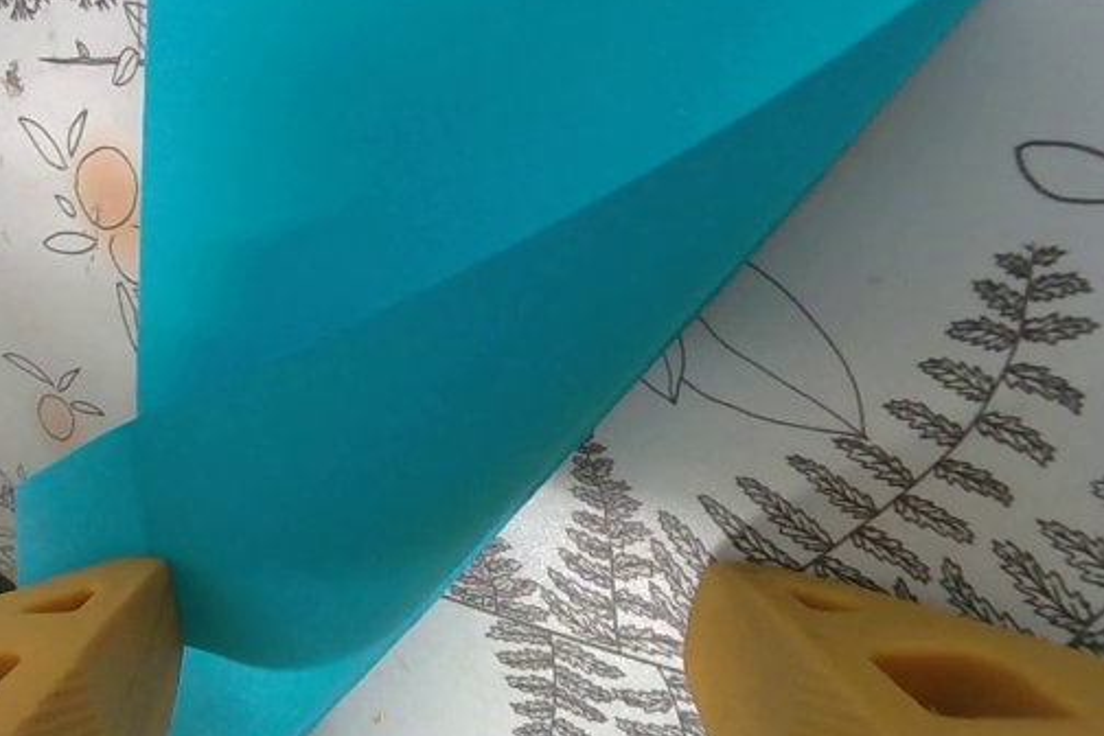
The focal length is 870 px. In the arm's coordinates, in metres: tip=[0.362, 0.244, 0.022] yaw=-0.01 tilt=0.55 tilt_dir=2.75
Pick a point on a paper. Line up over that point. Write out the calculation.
Paper: pixel (461, 200)
Going straight down, the gripper lands at: (466, 576)
Error right in the picture ≈ -0.001 m
Error up in the picture ≈ 0.043 m
Picture right, in the arm's axes = (cos(yaw), sin(yaw)) = (cos(-0.01), sin(-0.01)) = (1.000, -0.010)
Picture up, in the arm's axes = (-sin(yaw), cos(yaw)) = (0.010, 1.000)
Move = error right × picture right + error up × picture up = -0.001 × (1.000, -0.010) + 0.043 × (0.010, 1.000) = (-0.001, 0.043) m
New position = tip + move = (0.362, 0.244) + (-0.001, 0.043) = (0.361, 0.287) m
Distance to move = √((-0.001)² + 0.043²) = 0.043 m
Lined up to begin with (within 0.02 m)? 0.043 ≥ 0.02, so no
